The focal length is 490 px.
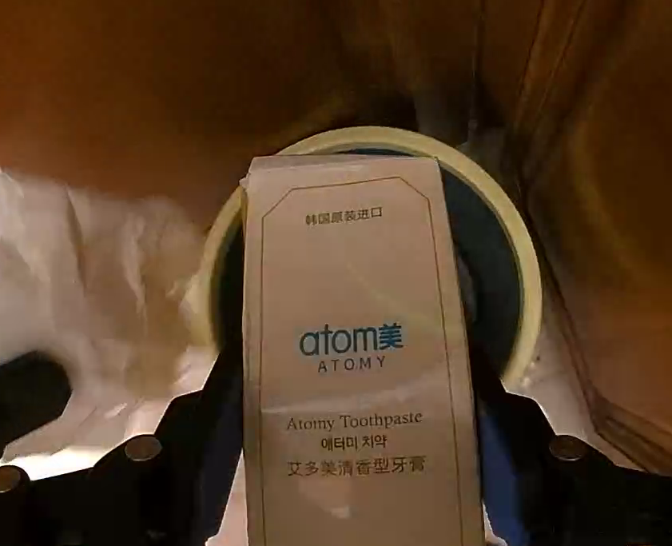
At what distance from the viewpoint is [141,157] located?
1.028 feet

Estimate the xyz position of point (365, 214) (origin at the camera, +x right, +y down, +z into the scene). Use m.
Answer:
(0.007, -0.014, 0.121)

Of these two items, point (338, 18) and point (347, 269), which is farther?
point (338, 18)

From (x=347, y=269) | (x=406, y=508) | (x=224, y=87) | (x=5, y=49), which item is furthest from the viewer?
(x=224, y=87)

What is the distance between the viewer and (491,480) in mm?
90

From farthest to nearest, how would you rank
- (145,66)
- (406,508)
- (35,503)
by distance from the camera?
(145,66) → (406,508) → (35,503)

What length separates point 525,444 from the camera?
3.36 inches

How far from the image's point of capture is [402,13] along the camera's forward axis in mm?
259

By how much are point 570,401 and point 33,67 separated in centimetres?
54.6

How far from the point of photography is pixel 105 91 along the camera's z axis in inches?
9.21

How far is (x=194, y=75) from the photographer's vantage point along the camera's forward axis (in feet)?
0.833

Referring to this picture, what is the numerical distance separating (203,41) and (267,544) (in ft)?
0.744

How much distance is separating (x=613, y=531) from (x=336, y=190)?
0.098 m

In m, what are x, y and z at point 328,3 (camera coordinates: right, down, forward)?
(-0.005, -0.140, 0.233)

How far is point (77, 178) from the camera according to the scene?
30.1 cm

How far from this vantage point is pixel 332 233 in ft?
0.398

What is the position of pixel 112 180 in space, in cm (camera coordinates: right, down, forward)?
(-16.1, -6.4, 32.7)

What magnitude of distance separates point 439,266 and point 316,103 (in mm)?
250

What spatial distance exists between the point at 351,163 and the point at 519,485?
0.285 ft

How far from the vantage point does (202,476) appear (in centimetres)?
8.1

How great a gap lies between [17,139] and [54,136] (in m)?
0.024

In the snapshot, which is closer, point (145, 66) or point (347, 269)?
point (347, 269)

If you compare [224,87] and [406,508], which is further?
[224,87]
